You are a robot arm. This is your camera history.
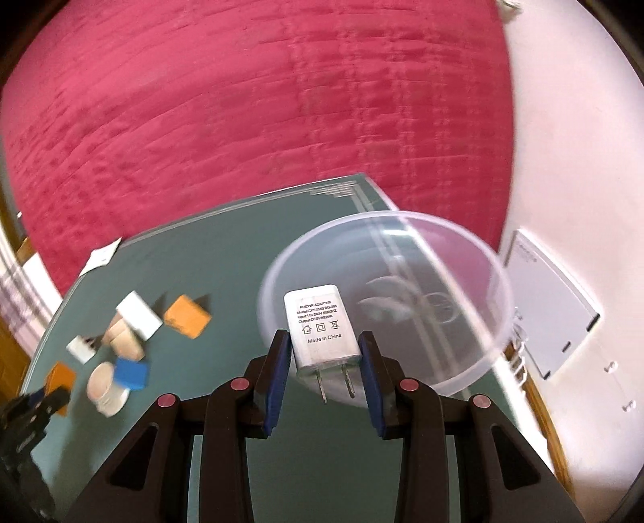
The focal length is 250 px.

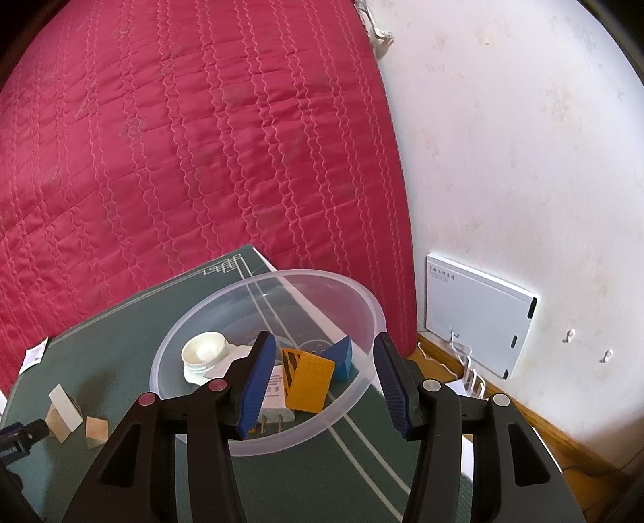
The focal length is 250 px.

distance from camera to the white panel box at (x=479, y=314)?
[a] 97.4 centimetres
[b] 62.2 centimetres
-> b
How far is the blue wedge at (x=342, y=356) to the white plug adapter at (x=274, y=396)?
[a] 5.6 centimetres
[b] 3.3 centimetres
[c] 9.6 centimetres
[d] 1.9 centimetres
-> a
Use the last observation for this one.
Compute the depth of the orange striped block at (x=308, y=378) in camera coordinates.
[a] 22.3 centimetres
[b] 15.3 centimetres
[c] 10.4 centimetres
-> b
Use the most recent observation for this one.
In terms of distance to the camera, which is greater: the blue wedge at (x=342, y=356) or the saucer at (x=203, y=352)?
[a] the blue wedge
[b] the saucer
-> b
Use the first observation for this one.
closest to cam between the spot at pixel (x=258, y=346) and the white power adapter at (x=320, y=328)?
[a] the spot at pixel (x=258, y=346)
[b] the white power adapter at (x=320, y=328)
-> b
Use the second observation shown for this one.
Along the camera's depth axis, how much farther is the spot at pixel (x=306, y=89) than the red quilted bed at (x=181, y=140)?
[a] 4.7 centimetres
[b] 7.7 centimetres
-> b
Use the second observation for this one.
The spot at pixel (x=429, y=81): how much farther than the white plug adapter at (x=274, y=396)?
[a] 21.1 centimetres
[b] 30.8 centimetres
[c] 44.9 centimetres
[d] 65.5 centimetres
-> b
